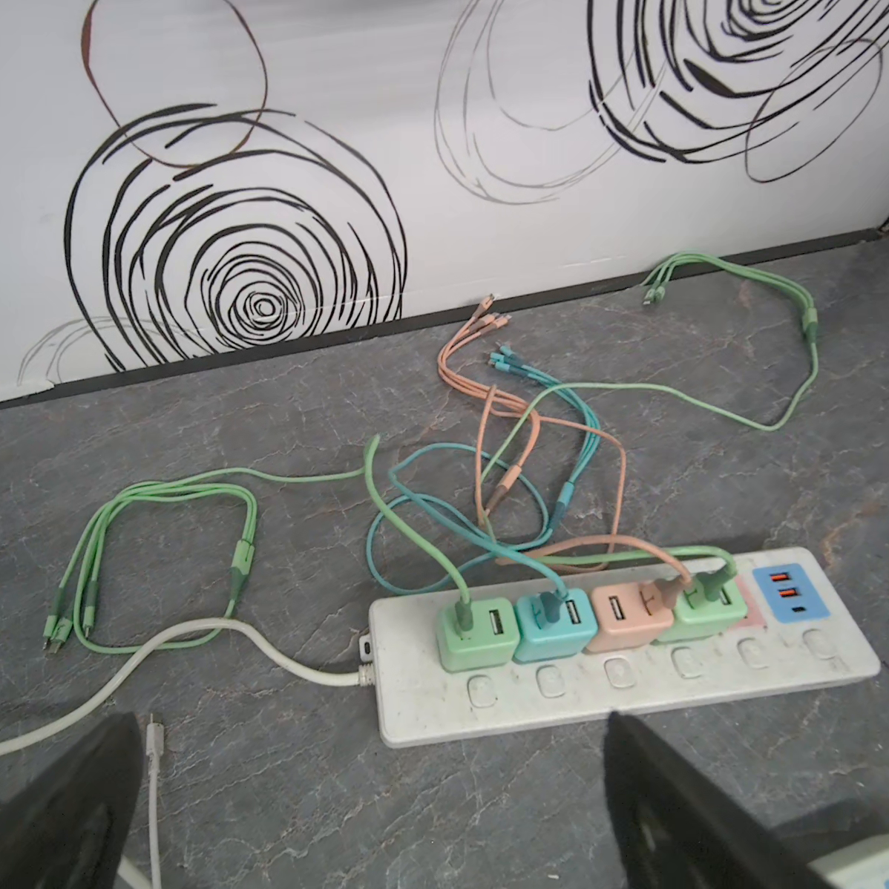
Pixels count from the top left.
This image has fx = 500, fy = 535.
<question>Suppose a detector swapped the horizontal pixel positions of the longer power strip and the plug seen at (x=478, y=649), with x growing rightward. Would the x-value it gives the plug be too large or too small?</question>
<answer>too large</answer>
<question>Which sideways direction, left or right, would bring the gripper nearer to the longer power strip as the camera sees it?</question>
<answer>right</answer>
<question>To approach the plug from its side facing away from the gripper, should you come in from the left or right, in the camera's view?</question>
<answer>right</answer>
